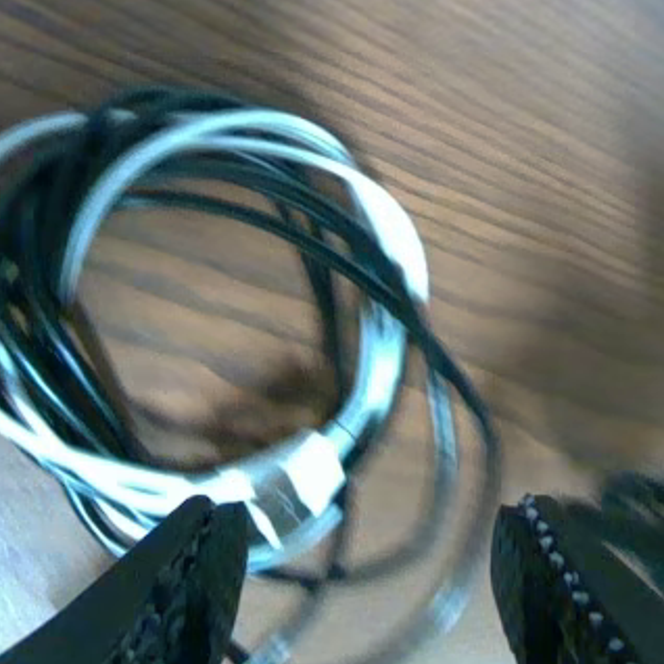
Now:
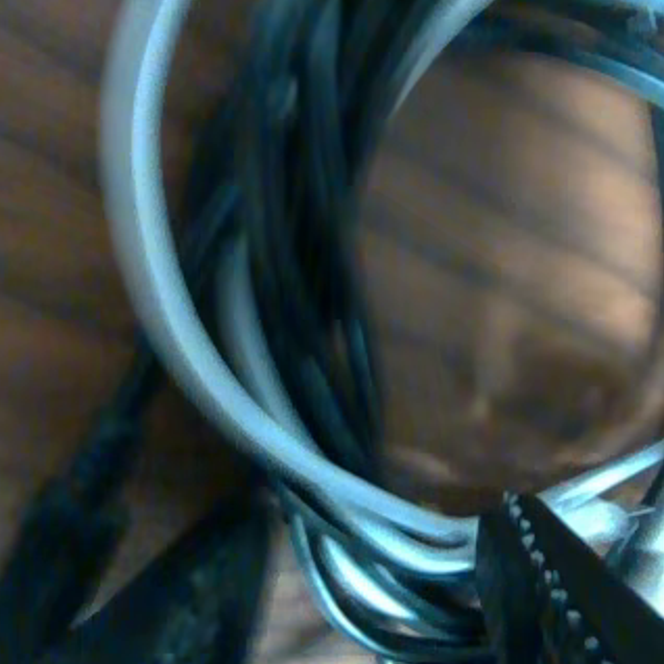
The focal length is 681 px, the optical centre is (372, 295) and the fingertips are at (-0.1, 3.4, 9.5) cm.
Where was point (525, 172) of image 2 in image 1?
[231, 247]
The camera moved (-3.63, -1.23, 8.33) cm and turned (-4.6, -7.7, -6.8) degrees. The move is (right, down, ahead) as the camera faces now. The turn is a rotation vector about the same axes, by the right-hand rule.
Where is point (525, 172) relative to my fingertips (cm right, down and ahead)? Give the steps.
Same point in image 1: (231, 247)
Lens distortion: small
Without the rotation = (231, 247) rotated by (4.6, 7.7, 6.8) degrees = (333, 182)
Parallax in x = 333 − 525 = -192 px
Pixels from centre = 333 − 372 = -39 px
Depth = (focal length × move right − pixels from centre × move ahead) ÷ parallax = (681 × (-3.63) − (-39) × 8.33) ÷ (-192) = (-2472.03 − (-324.87)) ÷ (-192) = -2147.16 ÷ (-192) = 11.2 cm
Right of the camera = (x − centre x) × depth ÷ focal length = (525 − 372) × 11.2 ÷ 681 = 2.5 cm
Down from the camera = (y − centre y) × depth ÷ focal length = (172 − 295) × 11.2 ÷ 681 = -2.0 cm
From the fingertips = (right, down, depth) − fingertips = (2.5, -2.0, 11.2) − (-0.1, 3.4, 9.5) = (2.6, -5.4, 1.7) cm
Between the fingers? no
